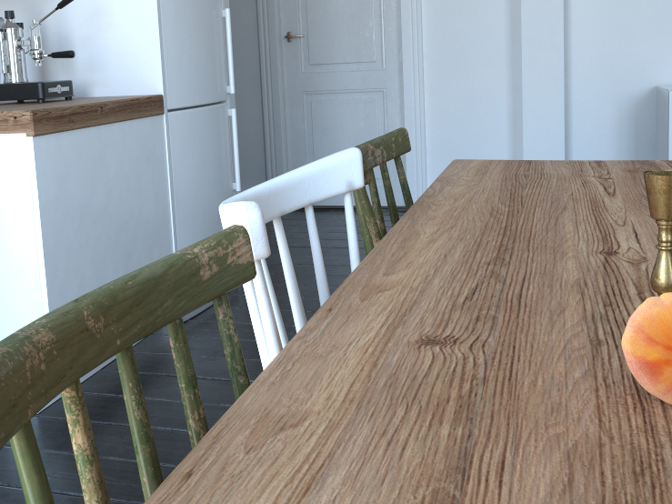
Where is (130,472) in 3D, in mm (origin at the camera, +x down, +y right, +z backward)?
(536, -504, -2006)

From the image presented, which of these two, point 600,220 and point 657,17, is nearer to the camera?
point 600,220

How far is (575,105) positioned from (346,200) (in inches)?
149

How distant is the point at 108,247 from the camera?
255 cm

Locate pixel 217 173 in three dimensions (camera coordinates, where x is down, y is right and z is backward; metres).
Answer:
(-0.33, -0.49, -3.29)

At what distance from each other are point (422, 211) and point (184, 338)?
72cm

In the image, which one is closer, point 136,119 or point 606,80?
point 136,119

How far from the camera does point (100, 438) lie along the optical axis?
2.19m

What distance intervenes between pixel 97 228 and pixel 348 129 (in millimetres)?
2809

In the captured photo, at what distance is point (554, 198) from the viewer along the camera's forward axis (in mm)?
1426

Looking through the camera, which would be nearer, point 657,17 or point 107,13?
point 107,13

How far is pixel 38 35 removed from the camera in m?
2.63

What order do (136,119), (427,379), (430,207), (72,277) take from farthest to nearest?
(136,119)
(72,277)
(430,207)
(427,379)

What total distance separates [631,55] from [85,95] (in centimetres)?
308

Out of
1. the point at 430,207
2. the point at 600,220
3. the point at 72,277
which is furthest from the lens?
the point at 72,277

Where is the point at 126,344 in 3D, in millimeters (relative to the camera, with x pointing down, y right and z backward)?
(71, -161, -621)

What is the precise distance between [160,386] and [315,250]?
4.96 ft

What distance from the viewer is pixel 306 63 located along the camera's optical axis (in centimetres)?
504

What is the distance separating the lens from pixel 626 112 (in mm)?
4578

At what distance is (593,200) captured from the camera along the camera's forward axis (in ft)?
4.59

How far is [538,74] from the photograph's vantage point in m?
4.46

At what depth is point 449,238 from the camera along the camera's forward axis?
1.15 m

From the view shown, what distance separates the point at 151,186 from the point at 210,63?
67 cm
